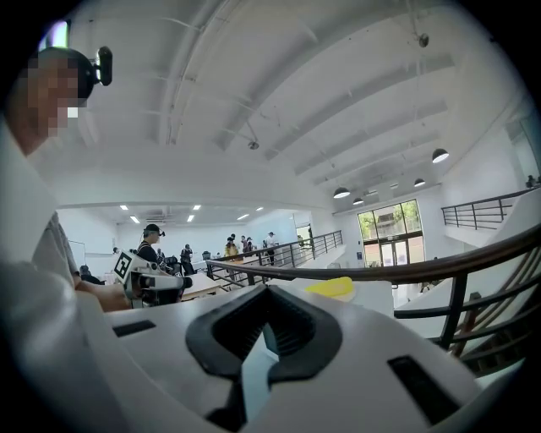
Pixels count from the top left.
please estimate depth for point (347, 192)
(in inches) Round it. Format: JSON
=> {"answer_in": 131}
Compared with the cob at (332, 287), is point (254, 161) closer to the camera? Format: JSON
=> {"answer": false}
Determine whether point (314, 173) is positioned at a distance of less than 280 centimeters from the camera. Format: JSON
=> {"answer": false}
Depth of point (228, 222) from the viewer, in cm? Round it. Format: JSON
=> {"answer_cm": 586}
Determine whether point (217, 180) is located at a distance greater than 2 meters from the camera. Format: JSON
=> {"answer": true}
